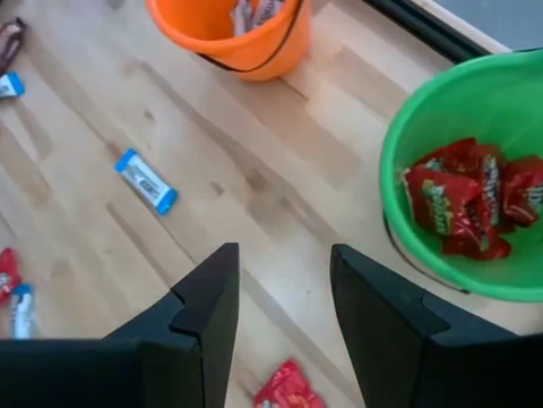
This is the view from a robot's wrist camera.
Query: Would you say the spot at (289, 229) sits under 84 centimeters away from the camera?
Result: yes
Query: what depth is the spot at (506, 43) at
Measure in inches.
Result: About 15.8 inches from the camera.
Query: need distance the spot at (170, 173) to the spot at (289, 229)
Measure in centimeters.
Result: ~16.8 centimeters
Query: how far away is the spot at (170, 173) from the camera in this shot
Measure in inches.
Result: Estimated at 18.2 inches.
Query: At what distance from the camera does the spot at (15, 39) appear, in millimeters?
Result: Looks like 544 millimeters.
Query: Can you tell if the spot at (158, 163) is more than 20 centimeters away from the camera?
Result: yes
